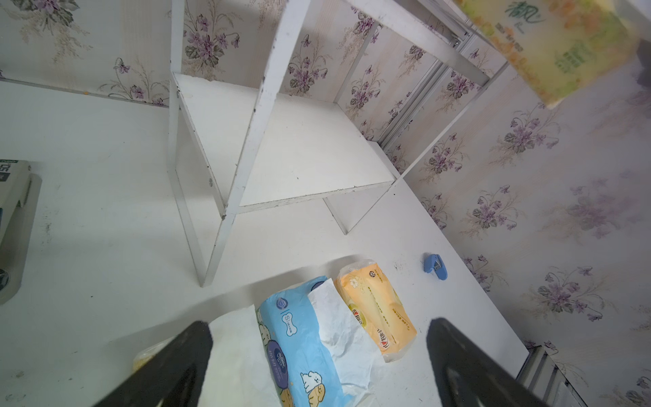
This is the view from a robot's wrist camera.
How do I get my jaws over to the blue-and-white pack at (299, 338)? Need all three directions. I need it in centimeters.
left by 2.5 / down by 16.4 / forward by 10.6
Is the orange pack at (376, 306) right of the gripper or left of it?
right
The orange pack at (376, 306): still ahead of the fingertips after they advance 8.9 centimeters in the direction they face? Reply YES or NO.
YES.
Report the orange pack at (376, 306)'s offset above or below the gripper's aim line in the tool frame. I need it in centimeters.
down by 22.8
